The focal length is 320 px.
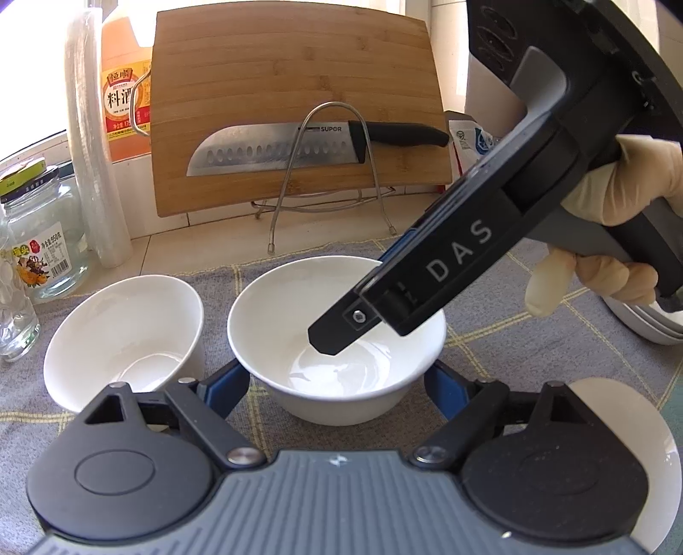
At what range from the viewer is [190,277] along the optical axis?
0.905 ft

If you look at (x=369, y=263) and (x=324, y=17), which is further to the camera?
(x=324, y=17)

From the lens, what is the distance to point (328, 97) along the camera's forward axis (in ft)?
1.00

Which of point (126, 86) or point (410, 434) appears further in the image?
point (126, 86)

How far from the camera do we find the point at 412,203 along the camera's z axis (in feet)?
1.48

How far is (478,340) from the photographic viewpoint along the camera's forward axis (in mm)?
226

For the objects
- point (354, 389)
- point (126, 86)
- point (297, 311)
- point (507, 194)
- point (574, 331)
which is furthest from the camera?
point (126, 86)

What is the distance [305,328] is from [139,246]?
282mm

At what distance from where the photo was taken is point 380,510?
43mm

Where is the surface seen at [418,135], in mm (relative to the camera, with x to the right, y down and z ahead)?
(92, -174, 329)

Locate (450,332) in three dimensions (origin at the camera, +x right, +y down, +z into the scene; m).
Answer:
(0.087, 0.034, 0.234)

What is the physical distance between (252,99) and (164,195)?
0.13 meters

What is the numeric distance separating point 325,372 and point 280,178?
0.21 meters

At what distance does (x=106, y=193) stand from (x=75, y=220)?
48 millimetres

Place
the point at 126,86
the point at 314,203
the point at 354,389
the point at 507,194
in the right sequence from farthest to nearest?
the point at 314,203
the point at 126,86
the point at 354,389
the point at 507,194

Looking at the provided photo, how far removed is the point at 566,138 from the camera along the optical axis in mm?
67

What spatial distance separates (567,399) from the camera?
0.07m

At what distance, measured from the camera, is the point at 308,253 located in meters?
0.32

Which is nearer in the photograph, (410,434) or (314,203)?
(410,434)

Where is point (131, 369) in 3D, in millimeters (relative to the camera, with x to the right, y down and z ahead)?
(-142, 56, 181)

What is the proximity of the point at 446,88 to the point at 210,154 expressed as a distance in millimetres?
417

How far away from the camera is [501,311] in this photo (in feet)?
0.84

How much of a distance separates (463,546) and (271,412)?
157 millimetres
